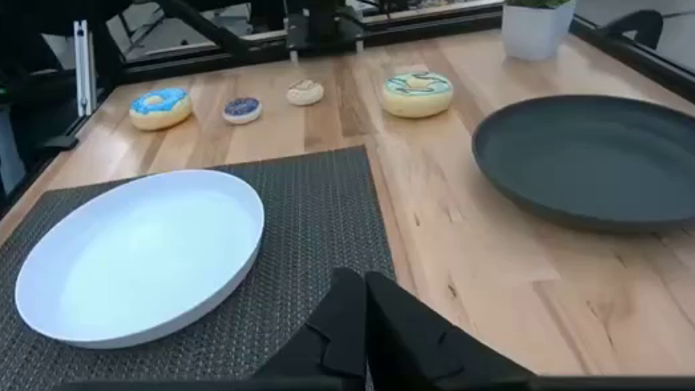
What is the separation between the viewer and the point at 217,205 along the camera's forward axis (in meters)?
0.39

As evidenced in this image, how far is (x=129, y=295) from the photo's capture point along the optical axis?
0.31 m

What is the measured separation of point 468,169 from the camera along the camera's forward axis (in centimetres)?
40.9

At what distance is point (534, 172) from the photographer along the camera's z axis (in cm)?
38.5

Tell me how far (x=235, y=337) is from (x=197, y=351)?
0.03m

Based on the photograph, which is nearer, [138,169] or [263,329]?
[263,329]

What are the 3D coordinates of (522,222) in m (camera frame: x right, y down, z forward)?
(0.135, 0.021, 0.343)

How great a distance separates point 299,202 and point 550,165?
8.79 inches

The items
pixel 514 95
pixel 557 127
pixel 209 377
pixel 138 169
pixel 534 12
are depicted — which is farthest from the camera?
pixel 534 12

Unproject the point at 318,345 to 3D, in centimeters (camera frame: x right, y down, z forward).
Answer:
(-0.5, 2.3, 6.7)

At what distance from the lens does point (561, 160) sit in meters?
0.40

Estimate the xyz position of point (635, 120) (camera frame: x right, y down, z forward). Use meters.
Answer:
(0.265, -0.069, 0.416)

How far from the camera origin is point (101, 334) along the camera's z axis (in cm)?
28.0

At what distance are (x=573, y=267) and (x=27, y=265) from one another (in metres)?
0.40

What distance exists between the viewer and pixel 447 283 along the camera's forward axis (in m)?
0.30

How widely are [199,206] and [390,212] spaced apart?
17.4 centimetres

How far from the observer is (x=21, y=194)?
45.7 cm

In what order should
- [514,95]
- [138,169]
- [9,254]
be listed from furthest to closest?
[514,95] → [138,169] → [9,254]

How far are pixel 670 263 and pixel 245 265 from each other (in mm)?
287

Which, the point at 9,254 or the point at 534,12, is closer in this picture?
the point at 9,254

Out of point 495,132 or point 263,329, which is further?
point 495,132

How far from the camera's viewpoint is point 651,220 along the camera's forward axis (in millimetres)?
293

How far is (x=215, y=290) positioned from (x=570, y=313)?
0.738 ft
